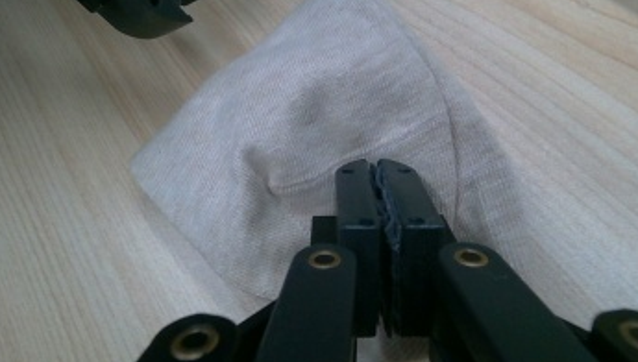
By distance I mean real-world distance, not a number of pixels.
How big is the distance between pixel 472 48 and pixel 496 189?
0.205 feet

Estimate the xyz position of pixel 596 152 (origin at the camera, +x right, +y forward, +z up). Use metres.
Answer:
(0.082, 0.114, 0.008)

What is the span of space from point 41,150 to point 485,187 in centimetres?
15.5

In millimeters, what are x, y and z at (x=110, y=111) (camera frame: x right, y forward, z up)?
(-78, 154, 26)

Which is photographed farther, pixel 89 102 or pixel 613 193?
pixel 89 102

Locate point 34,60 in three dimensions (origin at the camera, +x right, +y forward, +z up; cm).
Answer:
(-11.9, 17.2, 5.1)

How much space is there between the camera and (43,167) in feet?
0.493

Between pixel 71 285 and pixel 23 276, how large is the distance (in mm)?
18

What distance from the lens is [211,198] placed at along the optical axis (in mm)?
104

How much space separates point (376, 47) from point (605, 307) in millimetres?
91

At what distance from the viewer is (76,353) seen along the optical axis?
0.123 m

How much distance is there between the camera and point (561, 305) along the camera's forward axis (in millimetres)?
102

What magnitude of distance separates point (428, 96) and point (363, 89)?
0.67 inches

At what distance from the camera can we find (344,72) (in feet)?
0.345

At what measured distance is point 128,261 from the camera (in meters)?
0.130

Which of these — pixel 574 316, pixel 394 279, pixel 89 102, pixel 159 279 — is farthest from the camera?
pixel 89 102

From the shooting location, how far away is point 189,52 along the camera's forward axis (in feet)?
0.516

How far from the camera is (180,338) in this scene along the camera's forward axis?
55mm

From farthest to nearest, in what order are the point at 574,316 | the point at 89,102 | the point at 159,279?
the point at 89,102
the point at 159,279
the point at 574,316

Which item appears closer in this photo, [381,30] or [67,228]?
[381,30]

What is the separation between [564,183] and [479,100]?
0.036 m

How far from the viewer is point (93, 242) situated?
135 mm

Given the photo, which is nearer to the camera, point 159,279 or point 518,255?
point 518,255
